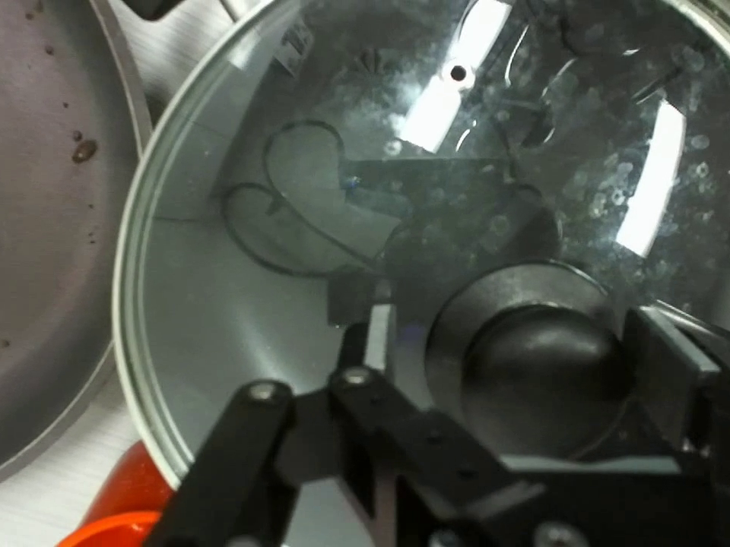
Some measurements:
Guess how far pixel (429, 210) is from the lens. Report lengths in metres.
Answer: 0.167 m
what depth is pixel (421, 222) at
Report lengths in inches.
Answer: 6.6 in
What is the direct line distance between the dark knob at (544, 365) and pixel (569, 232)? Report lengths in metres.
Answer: 0.044 m
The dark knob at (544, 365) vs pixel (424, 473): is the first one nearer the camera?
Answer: no
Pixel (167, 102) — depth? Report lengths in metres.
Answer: 0.268 m
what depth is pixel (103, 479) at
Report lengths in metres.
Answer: 0.315 m
